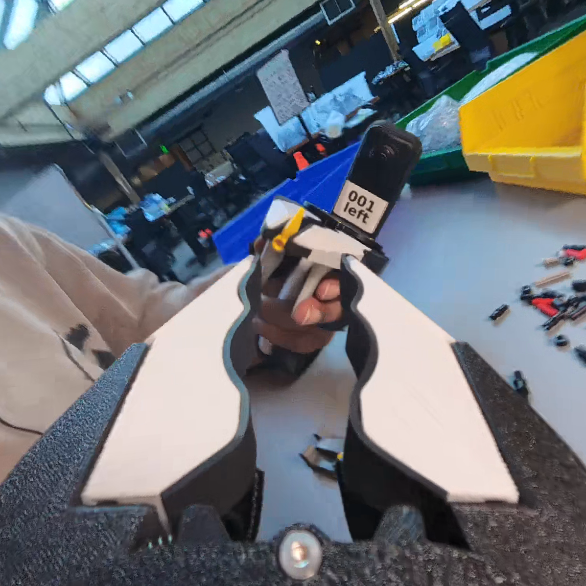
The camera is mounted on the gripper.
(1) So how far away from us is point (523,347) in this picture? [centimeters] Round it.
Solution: The depth is 25 centimeters.
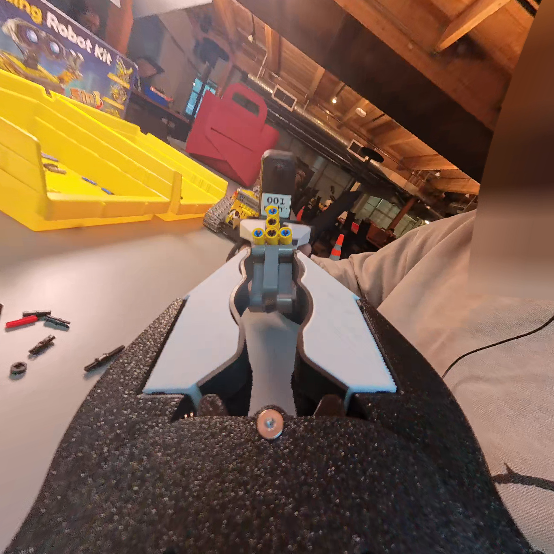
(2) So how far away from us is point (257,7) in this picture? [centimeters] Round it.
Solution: The depth is 306 centimeters.
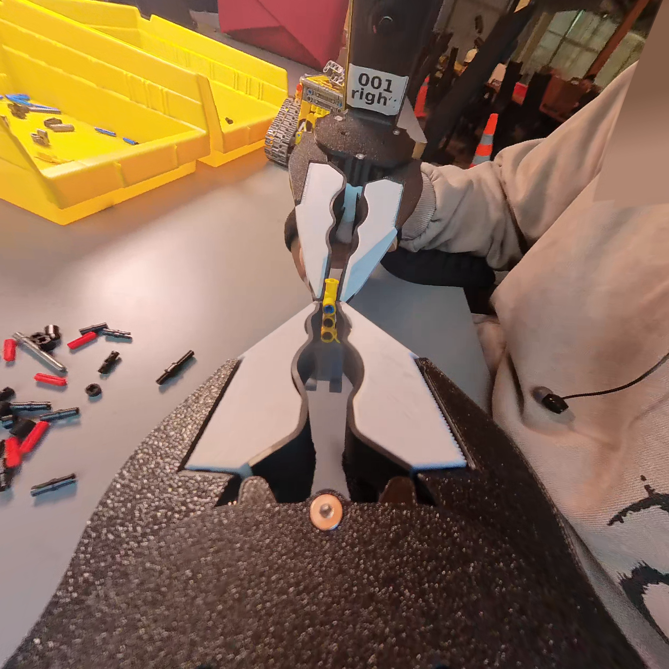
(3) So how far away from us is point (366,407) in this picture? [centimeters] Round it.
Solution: The depth is 8 centimeters.
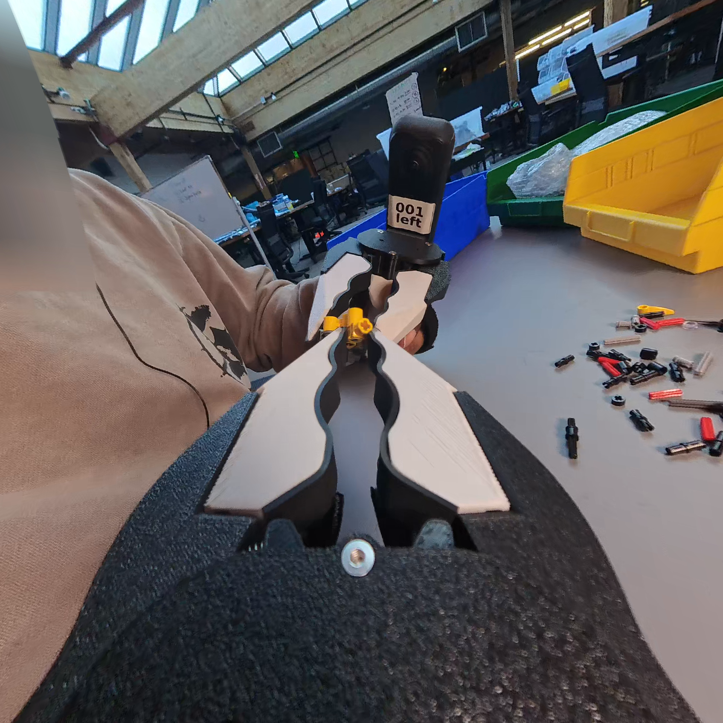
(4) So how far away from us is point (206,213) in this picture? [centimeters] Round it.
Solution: The depth is 289 centimeters.
